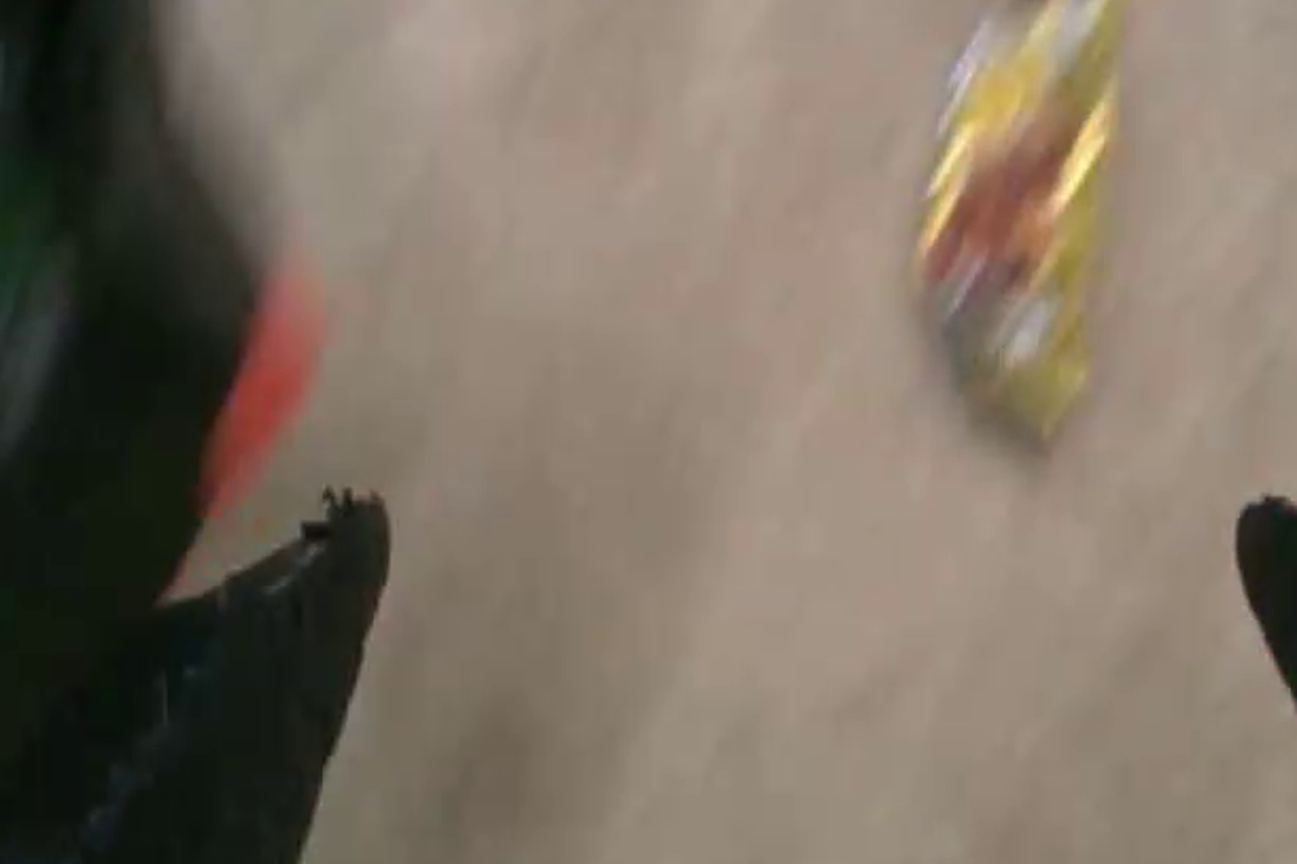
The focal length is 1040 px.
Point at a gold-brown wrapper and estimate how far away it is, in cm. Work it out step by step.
Pixel: (1024, 145)
Edges: (930, 178), (1101, 197)
Apparent size = √((1101 − 930)² + (197 − 178)²) = 172 px
Real size ≈ 8.0 cm
Depth = focal length × real size ÷ apparent size = 1040 × 8.0 ÷ 172 = 48.4 cm
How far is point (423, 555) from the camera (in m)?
0.406
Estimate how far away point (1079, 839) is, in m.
0.363
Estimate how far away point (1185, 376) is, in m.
0.440
